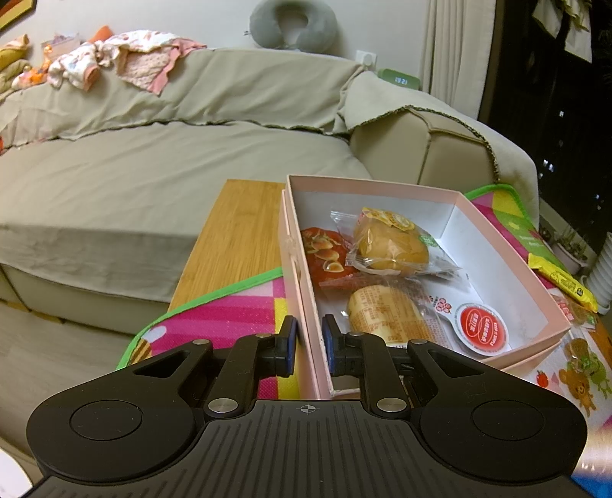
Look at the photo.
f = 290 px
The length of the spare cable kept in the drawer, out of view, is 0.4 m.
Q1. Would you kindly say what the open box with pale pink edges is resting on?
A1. A colourful mat

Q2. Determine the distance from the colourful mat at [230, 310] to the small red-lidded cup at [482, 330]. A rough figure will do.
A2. Around 20 centimeters

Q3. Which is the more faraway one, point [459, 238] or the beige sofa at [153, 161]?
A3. The beige sofa at [153, 161]

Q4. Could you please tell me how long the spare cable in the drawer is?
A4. 0.4 m

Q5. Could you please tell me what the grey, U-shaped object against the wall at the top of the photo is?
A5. A neck pillow

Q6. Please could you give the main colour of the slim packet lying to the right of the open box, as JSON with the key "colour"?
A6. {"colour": "yellow"}

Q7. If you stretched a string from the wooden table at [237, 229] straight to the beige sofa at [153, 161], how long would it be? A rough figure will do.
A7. Around 43 centimeters

